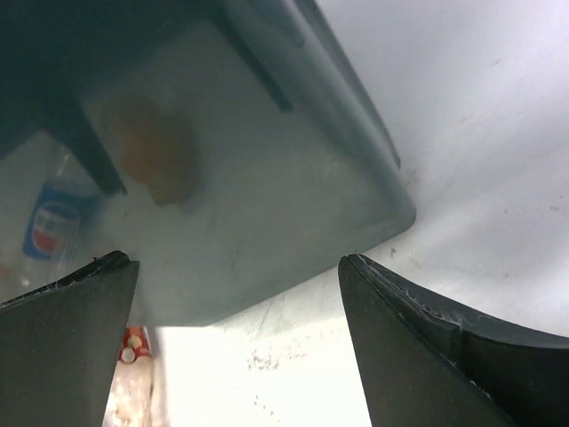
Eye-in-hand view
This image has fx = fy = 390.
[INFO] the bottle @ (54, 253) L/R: Left.
